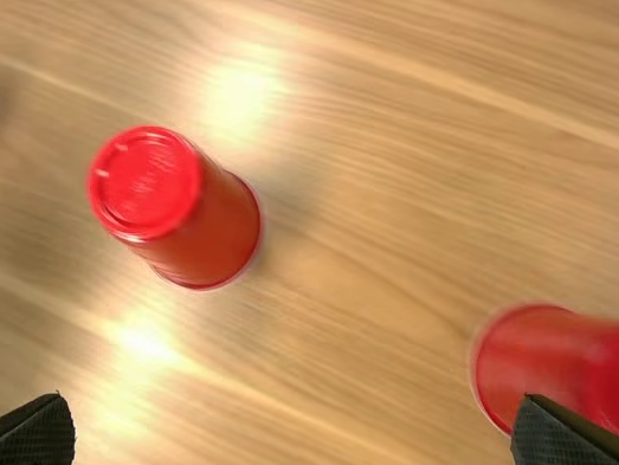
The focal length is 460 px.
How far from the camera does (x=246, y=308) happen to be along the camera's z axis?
0.33m

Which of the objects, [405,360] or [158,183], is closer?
[158,183]

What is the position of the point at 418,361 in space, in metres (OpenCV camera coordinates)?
(0.076, 0.090, 0.320)

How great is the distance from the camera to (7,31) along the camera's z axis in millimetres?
388

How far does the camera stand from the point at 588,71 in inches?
13.98

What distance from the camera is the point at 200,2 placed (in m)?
0.38

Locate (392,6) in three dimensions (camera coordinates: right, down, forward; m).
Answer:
(0.065, -0.179, 0.373)

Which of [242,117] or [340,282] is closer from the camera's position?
[340,282]

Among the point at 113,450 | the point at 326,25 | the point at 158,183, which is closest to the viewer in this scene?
the point at 158,183

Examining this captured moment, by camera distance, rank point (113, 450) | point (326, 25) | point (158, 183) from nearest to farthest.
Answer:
point (158, 183) < point (113, 450) < point (326, 25)

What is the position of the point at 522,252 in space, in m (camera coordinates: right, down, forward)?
(0.151, 0.015, 0.331)

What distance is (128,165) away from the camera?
0.780 ft

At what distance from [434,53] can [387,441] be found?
0.29 meters

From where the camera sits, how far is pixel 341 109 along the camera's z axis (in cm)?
35.9

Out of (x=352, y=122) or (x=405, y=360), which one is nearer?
(x=405, y=360)

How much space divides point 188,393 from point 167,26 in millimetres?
293

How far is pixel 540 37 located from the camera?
36.2cm

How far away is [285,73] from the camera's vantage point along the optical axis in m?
0.37

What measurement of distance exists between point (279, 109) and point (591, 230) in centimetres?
24.4

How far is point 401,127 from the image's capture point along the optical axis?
1.160ft

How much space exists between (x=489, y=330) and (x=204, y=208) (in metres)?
0.21

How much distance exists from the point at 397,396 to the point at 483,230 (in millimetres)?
134

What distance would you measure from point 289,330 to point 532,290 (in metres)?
0.17
